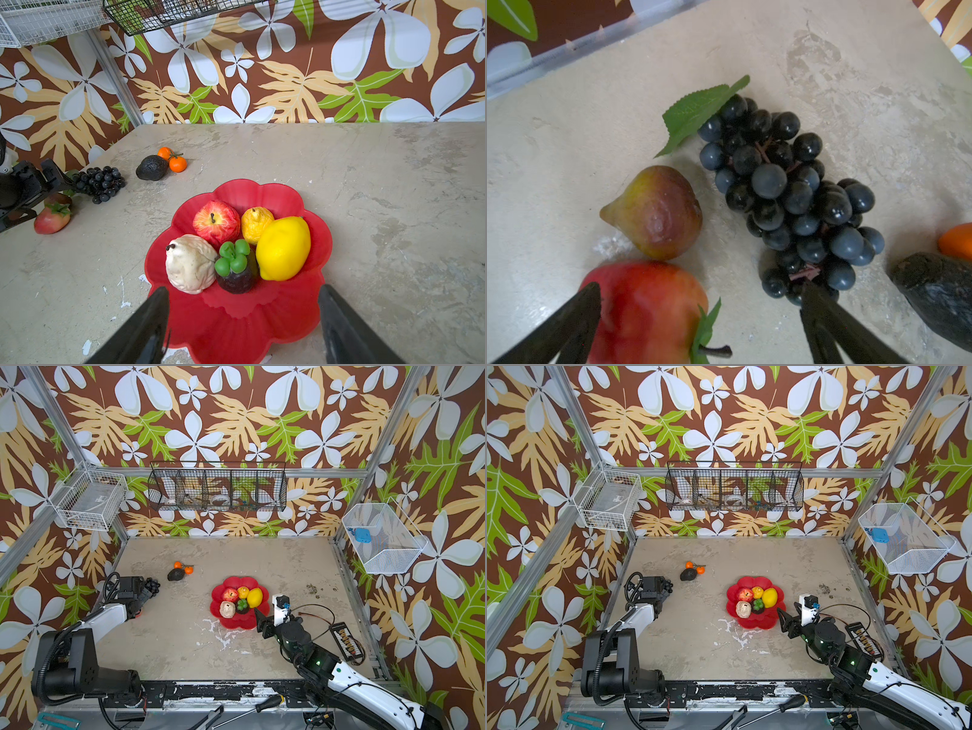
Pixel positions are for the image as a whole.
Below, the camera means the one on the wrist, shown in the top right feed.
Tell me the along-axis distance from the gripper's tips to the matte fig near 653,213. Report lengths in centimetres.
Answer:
approx. 2.3 centimetres
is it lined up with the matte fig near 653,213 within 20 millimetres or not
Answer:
no
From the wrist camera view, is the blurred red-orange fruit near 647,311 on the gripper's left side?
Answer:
yes
